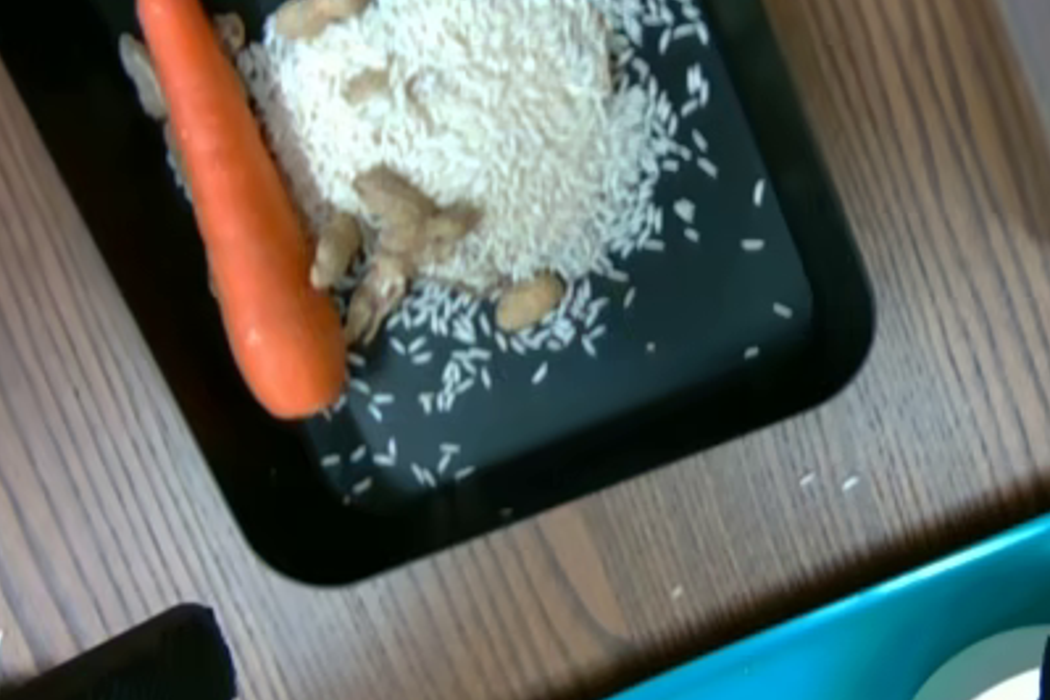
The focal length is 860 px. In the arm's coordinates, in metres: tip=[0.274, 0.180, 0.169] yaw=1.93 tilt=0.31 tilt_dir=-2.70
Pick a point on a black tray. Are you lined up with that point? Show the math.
Black tray: at (643, 403)
Going straight down, the gripper lands at: (648, 377)
Gap right in the image ≈ -0.001 m
Gap up in the image ≈ -0.008 m
Image right, in the arm's axes = (cos(yaw), sin(yaw)) = (cos(1.93), sin(1.93)) = (-0.352, 0.936)
Image up, in the arm's axes = (-sin(yaw), cos(yaw)) = (-0.936, -0.352)
Move = gap right * image right + gap up * image up = -0.001 * (-0.352, 0.936) + (-0.008) * (-0.936, -0.352) = (0.008, 0.002) m
New position = tip + move = (0.274, 0.180) + (0.008, 0.002) = (0.282, 0.182) m
Distance to move = sqrt(0.008^2 + 0.002^2) = 0.008 m
Lined up (within 0.02 m)? 0.008 < 0.02, so yes
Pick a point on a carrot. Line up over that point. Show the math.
Carrot: at (280, 314)
Going straight down, the gripper lands at: (648, 377)
Gap right in the image ≈ -0.103 m
Gap up in the image ≈ 0.022 m
Image right, in the arm's axes = (cos(yaw), sin(yaw)) = (cos(1.93), sin(1.93)) = (-0.352, 0.936)
Image up, in the arm's axes = (-sin(yaw), cos(yaw)) = (-0.936, -0.352)
Move = gap right * image right + gap up * image up = -0.103 * (-0.352, 0.936) + 0.022 * (-0.936, -0.352) = (0.016, -0.104) m
New position = tip + move = (0.274, 0.180) + (0.016, -0.104) = (0.290, 0.076) m
Distance to move = sqrt(0.016^2 + (-0.104)^2) = 0.105 m
Lined up to begin with (within 0.02 m)? 0.105 >= 0.02, so no
